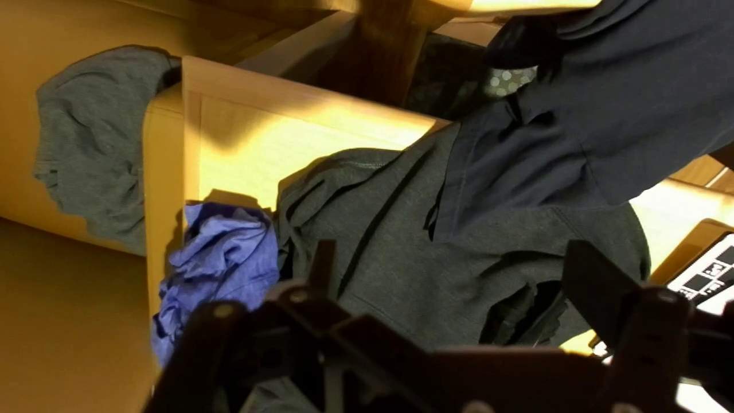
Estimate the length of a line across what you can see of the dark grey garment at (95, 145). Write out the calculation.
True size ≈ 29.6 cm
Edge pixels: (82, 217), (114, 48)
Apparent size = √((114 − 82)² + (217 − 48)²) = 172 px
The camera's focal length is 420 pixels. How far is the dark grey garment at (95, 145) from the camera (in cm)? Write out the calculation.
Distance = focal length × true size ÷ apparent size = 420 × 29.6 ÷ 172 = 72.3 cm
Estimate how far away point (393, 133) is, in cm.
38.9
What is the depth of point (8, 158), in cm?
82.6
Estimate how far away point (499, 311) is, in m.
0.431
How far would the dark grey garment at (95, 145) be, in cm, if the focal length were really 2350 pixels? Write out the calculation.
Distance = focal length × true size ÷ apparent size = 2350 × 29.6 ÷ 172 = 404.4 cm
